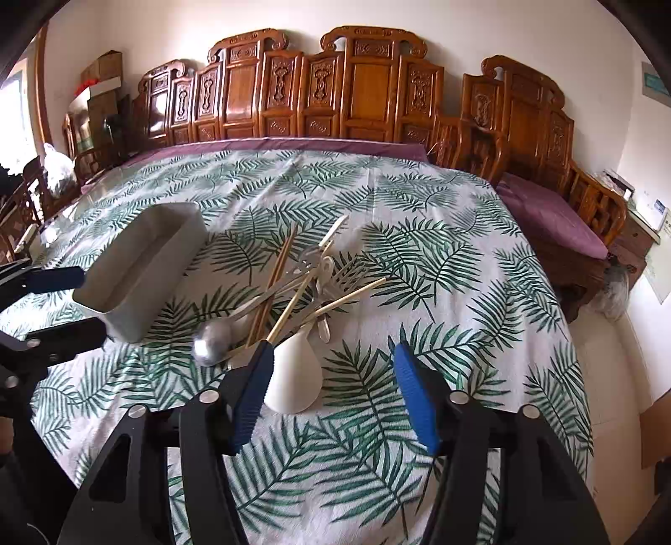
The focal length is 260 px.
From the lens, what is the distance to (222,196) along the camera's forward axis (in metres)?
0.442

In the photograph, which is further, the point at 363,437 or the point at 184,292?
the point at 184,292

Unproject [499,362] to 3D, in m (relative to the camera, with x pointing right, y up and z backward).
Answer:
(0.170, -0.081, -0.217)

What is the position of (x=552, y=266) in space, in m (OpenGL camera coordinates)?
(0.784, 0.059, -0.682)

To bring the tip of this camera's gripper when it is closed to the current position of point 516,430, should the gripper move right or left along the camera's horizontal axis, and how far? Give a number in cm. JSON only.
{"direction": "right", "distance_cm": 5.7}

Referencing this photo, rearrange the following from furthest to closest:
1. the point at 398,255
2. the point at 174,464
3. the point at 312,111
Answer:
the point at 312,111 > the point at 398,255 > the point at 174,464

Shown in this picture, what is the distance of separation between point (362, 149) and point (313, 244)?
833mm

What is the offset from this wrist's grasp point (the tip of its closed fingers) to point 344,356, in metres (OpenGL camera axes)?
(0.008, -0.029, -0.097)

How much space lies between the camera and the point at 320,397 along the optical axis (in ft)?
0.650

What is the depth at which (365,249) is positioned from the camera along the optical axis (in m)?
0.334

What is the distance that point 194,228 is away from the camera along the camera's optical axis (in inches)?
11.97

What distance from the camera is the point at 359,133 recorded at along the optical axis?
111.2 cm

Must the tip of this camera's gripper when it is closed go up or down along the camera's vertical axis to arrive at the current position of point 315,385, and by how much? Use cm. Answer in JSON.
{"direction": "down", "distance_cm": 4.5}

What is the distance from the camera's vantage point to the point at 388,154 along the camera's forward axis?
956 mm

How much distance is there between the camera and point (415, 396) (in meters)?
0.089

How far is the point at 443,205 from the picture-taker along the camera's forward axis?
1.437ft

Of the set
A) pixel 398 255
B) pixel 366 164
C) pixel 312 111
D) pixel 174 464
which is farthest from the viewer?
pixel 312 111

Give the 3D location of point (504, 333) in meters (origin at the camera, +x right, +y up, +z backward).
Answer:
(0.192, -0.057, -0.241)

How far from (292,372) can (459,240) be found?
12.26 inches

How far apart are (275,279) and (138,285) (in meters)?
0.150

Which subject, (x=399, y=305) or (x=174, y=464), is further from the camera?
(x=399, y=305)

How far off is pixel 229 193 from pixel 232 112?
3.671ft

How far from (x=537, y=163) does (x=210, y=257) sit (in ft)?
4.893

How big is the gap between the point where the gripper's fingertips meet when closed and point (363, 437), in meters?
0.097

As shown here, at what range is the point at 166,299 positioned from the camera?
26.2 cm

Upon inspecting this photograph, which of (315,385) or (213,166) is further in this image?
(213,166)

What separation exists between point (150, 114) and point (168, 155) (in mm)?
615
